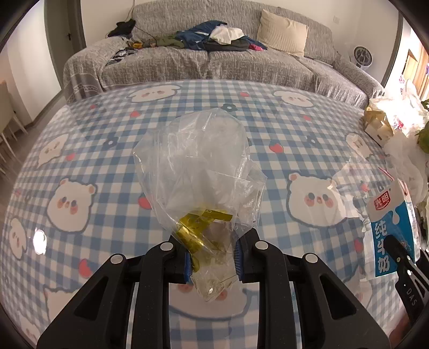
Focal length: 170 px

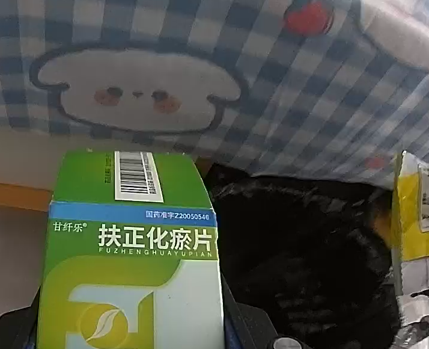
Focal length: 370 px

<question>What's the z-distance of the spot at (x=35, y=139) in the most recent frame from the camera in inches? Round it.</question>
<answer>12 inches</answer>
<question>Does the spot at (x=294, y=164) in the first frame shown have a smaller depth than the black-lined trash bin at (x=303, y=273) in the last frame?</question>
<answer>Yes</answer>
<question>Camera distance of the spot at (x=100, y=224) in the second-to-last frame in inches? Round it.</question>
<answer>6 inches</answer>
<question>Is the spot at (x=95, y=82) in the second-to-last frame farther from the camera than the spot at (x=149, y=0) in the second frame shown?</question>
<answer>Yes</answer>
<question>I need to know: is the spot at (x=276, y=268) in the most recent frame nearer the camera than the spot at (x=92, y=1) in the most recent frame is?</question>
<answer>No</answer>
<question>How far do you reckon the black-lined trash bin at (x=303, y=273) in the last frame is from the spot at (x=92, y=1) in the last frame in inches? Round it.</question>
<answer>14 inches</answer>
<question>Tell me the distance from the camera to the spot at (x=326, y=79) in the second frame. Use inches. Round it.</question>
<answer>8 inches</answer>
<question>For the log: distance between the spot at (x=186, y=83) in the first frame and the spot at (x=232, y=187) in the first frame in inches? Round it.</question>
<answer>14 inches</answer>
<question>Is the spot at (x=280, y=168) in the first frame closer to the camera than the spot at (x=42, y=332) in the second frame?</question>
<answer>No</answer>
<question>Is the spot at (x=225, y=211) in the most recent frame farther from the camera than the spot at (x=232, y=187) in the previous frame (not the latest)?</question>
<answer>Yes</answer>
